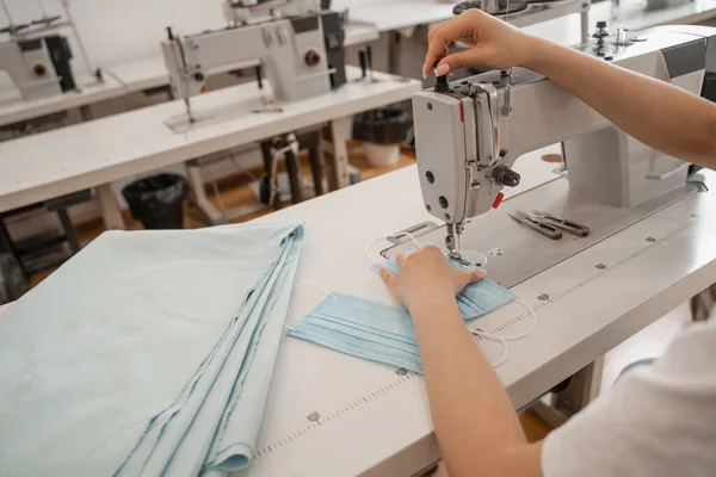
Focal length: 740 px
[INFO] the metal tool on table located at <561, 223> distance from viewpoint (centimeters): 122.1
